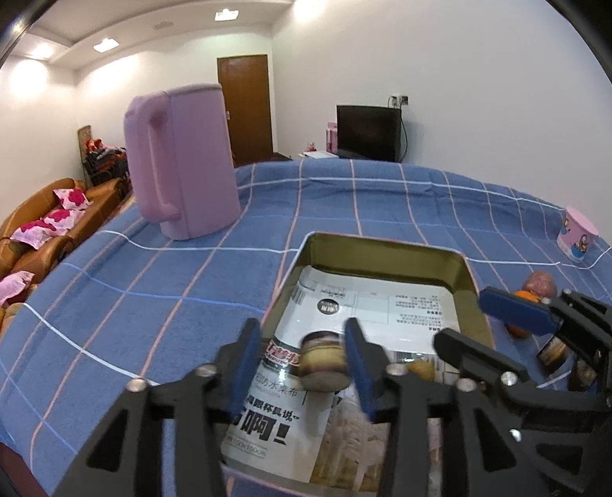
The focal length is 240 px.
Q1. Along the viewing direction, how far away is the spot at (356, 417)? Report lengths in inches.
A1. 4.7in

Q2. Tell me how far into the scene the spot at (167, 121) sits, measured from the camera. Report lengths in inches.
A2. 8.9in

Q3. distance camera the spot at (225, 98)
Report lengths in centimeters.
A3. 335.0cm

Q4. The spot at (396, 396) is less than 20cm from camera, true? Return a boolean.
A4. true

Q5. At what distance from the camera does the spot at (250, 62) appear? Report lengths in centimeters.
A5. 316.8cm

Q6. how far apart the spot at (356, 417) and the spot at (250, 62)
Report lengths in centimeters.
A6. 464.9cm

